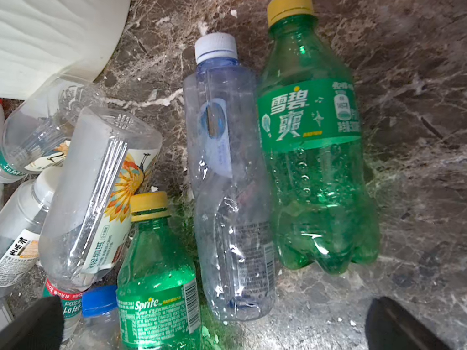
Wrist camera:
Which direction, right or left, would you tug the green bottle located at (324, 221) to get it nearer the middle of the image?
Left
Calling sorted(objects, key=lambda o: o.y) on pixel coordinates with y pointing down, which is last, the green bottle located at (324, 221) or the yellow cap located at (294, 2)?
The green bottle
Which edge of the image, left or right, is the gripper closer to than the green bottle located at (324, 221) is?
Left
